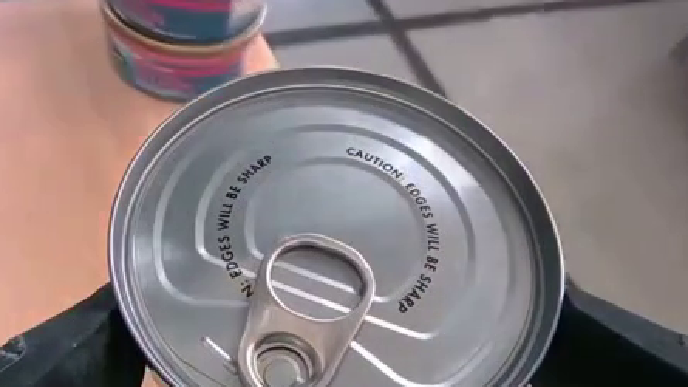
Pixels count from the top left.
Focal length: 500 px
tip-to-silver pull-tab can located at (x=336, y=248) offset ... 0.1 inches to the left, then 0.7 inches up, then 0.4 inches back.
